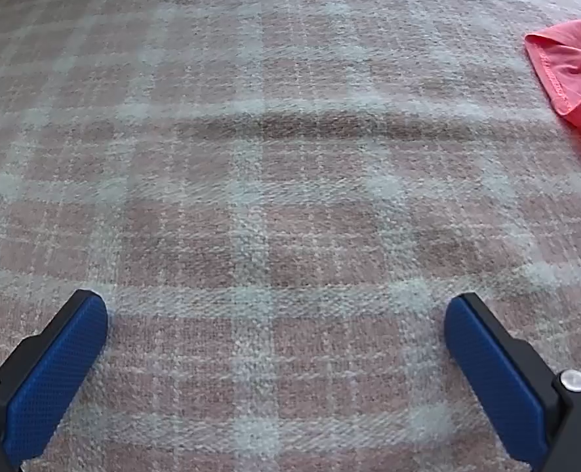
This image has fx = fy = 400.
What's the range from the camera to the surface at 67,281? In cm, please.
11.7 cm
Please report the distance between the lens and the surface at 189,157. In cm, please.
14.2 cm
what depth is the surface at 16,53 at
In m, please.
0.173 m
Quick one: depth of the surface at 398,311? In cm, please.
11.8 cm
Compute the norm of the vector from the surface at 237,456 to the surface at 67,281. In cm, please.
7.5 cm
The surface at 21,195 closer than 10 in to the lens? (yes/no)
yes
